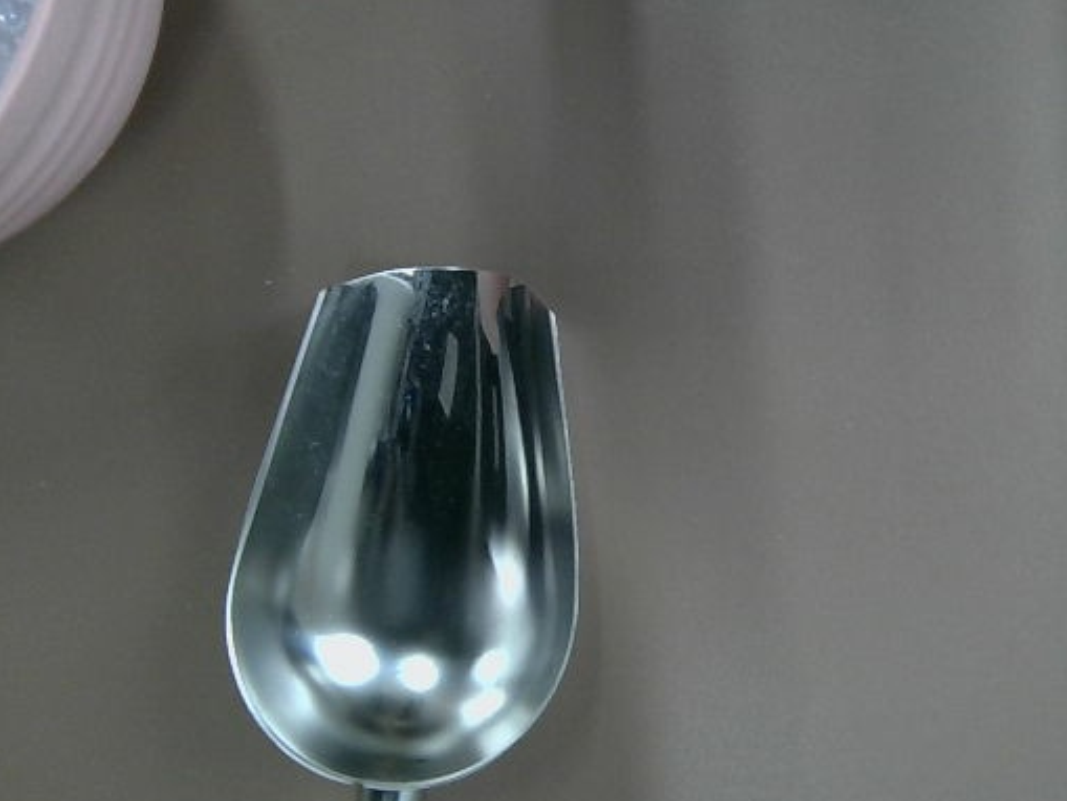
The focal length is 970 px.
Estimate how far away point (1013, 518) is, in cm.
29.4
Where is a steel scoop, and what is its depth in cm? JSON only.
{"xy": [401, 598], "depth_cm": 27.7}
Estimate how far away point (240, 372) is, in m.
0.304
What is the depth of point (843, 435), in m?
0.295
